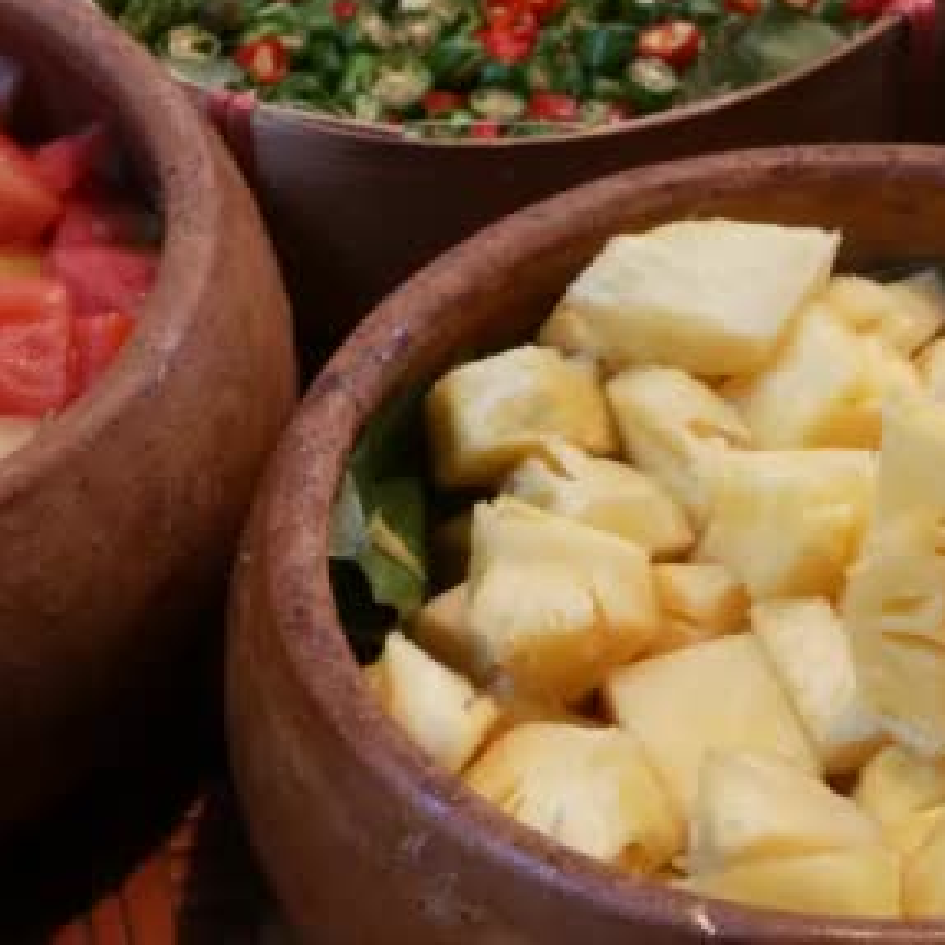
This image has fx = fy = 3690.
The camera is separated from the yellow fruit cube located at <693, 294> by 20.9 inches.
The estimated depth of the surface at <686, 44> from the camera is 26.3 inches.
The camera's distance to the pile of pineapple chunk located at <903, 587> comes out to 19.0 inches.
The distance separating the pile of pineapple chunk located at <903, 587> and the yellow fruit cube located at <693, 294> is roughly 2.6 inches.
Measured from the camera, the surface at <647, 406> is 20.8 inches away.
